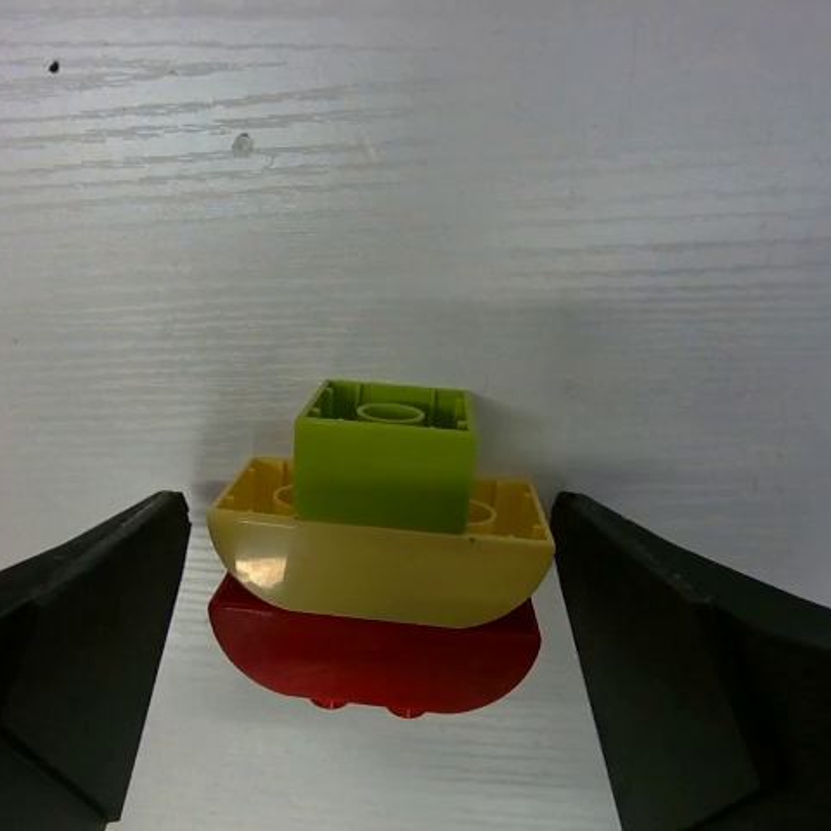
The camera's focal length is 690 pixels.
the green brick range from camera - 112 mm.
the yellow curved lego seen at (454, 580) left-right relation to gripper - Right.
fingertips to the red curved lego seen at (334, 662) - 35 mm.
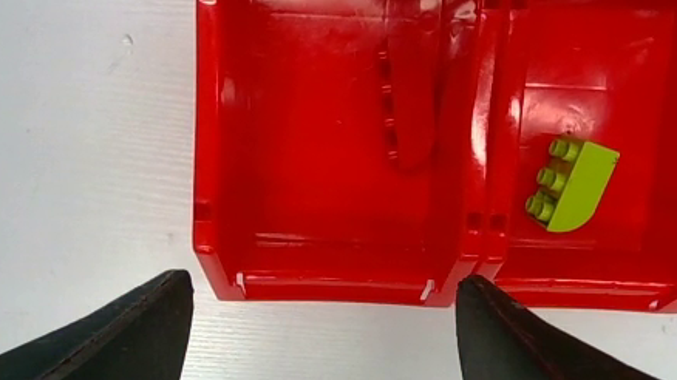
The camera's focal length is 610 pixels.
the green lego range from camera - 291 mm.
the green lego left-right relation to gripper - Right.
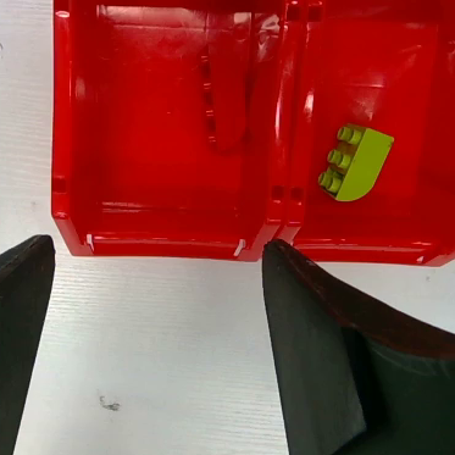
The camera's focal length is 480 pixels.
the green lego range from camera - 286 mm.
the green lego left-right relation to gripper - Right.
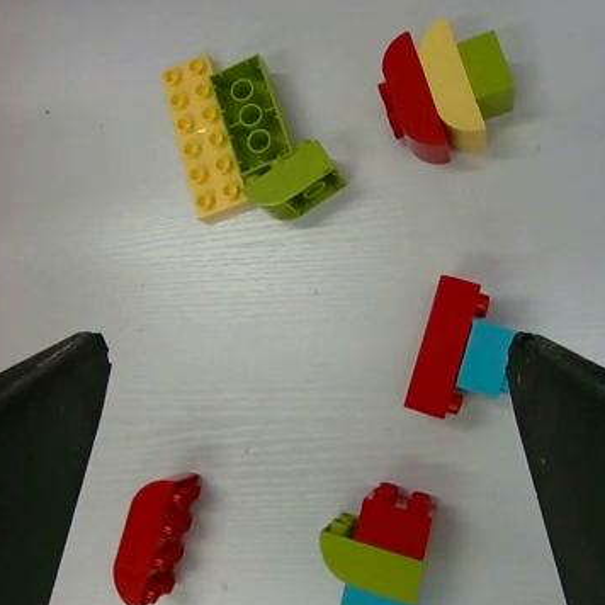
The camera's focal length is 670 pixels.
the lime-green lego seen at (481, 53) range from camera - 322 mm.
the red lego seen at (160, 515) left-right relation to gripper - Left.
